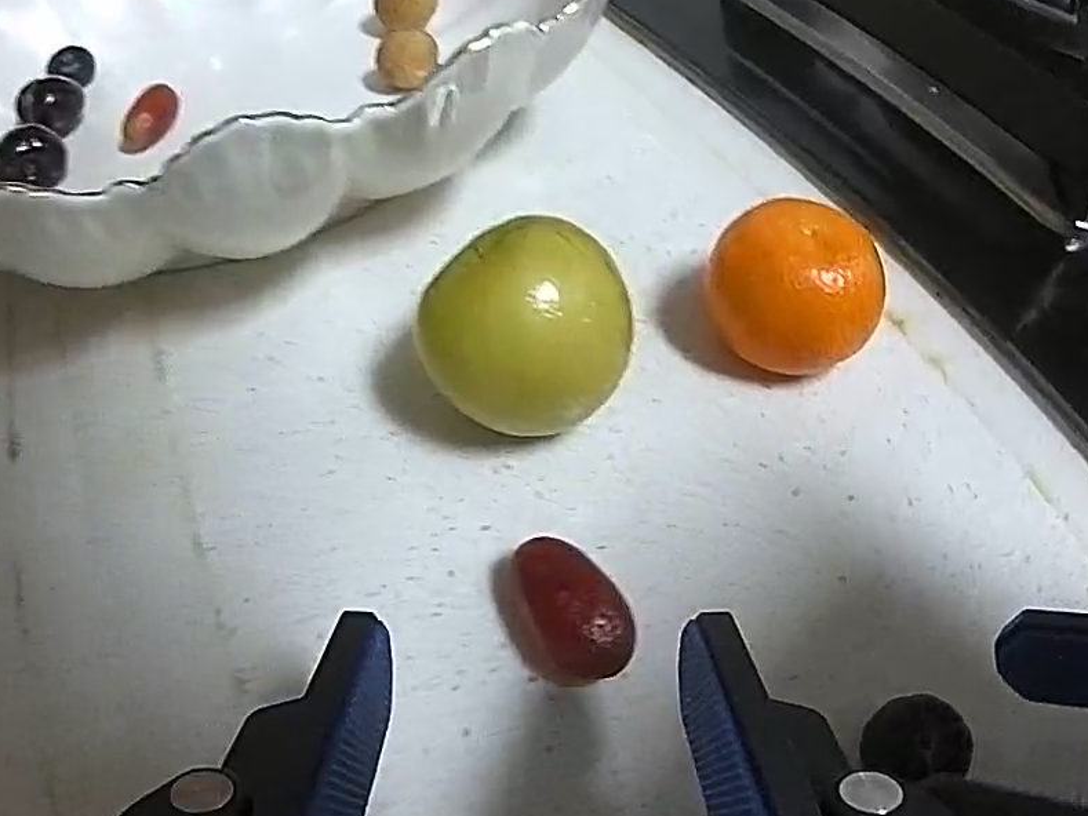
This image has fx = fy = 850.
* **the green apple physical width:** 4.7 centimetres
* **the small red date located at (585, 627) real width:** 1.8 centimetres
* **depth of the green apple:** 16.9 centimetres
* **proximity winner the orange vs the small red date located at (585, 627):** the small red date
